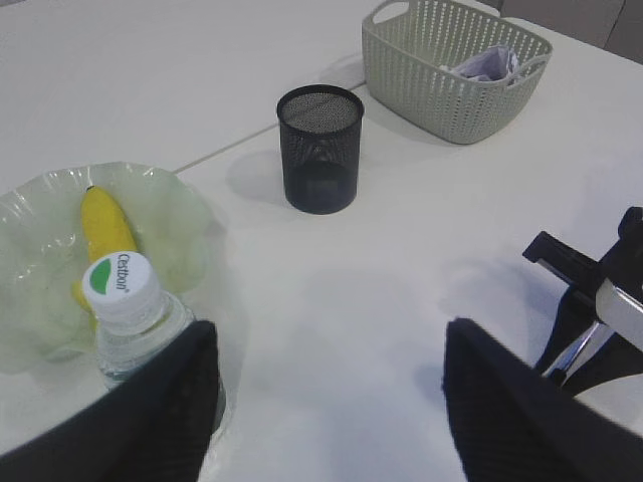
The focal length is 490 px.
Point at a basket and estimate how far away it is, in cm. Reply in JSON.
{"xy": [418, 37], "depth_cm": 70.7}
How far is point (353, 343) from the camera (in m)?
0.410
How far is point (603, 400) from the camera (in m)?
0.377
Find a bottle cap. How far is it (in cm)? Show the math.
Location: (122, 286)
Opposite edges: (105, 256), (143, 330)
Size in pixels = sqrt((143 - 105)**2 + (330 - 256)**2) = 83 px
Physical size ~ 4.1 cm
Depth = focal length * physical size / size in pixels = 490 * 4.1 / 83 = 24.2 cm
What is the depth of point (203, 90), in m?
0.689
